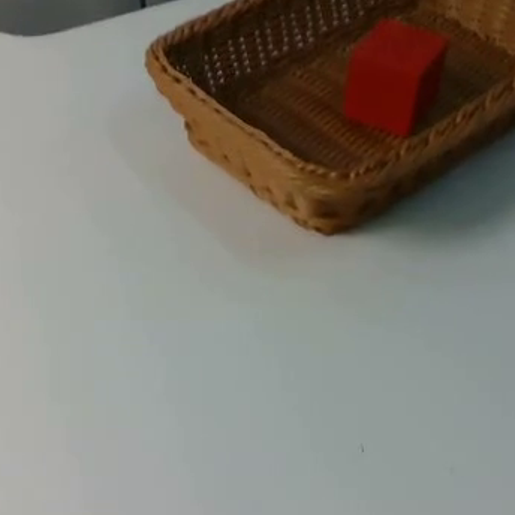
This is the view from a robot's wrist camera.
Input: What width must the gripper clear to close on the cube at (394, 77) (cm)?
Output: Close to 6.6 cm.
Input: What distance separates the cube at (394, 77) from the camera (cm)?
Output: Around 59.2 cm.
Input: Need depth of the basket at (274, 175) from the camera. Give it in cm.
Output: About 54.4 cm from the camera.
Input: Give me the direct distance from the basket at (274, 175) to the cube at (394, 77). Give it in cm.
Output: I'd say 11.7 cm.
